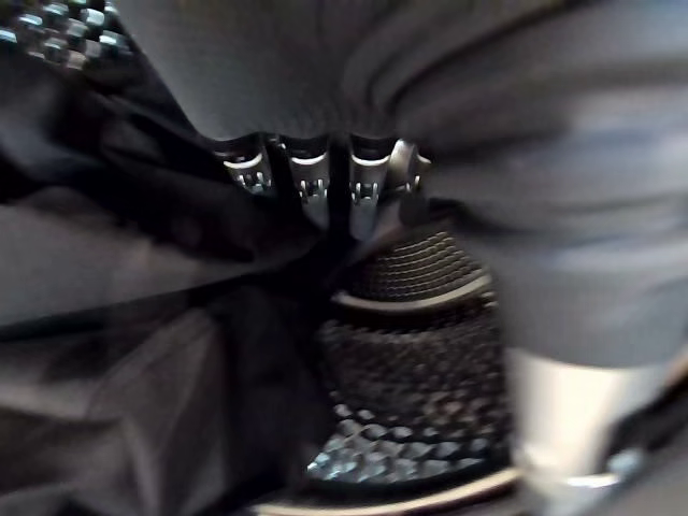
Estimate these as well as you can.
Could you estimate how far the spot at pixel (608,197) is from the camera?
Around 56 mm

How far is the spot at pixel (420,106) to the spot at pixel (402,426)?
Around 75 mm

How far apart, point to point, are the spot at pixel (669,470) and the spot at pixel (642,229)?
Around 41 mm

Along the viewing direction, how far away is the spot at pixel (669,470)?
Around 55 mm

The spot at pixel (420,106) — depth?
Around 65 mm

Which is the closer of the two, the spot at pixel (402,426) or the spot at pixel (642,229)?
The spot at pixel (642,229)

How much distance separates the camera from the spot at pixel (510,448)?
Around 69 mm

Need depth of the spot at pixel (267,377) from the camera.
Around 78 mm

